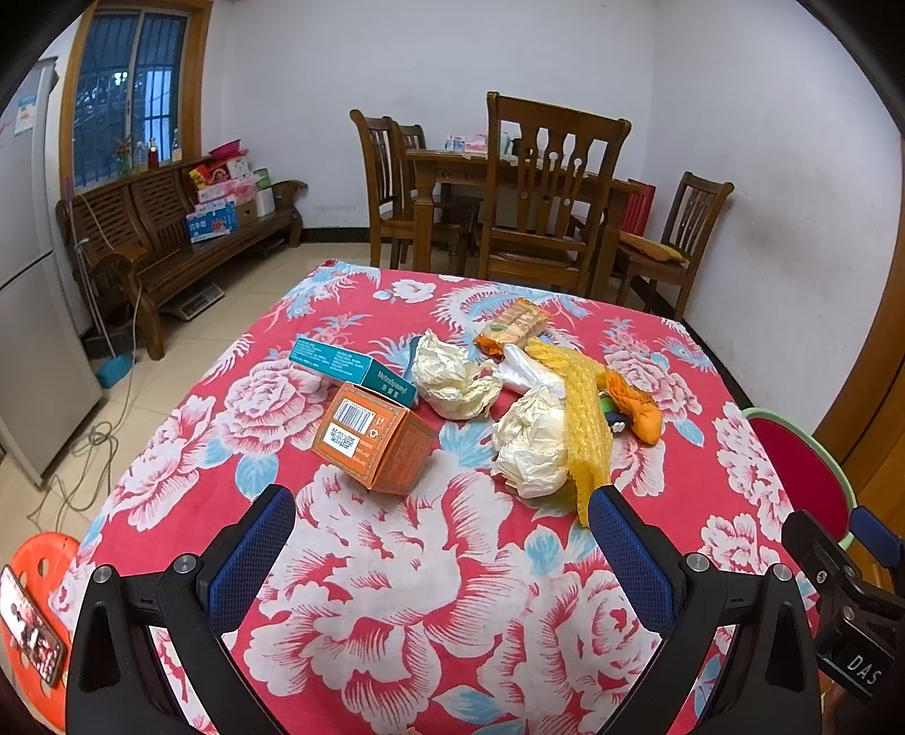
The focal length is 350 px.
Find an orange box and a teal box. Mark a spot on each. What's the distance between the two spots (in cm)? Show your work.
Orange box: pixel (372, 437), depth ≈ 16.8 cm
Teal box: pixel (340, 363), depth ≈ 21.3 cm
Gap in the image plane ≈ 5.0 cm
Depth gap = 21.3 − 16.8 = 4.5 cm
Total distance = √(gap in the image plane² + depth gap²) = √(5.0² + 4.5²) = 6.7 cm
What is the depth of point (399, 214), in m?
1.601
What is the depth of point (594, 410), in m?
0.175
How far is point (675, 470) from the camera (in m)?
0.230
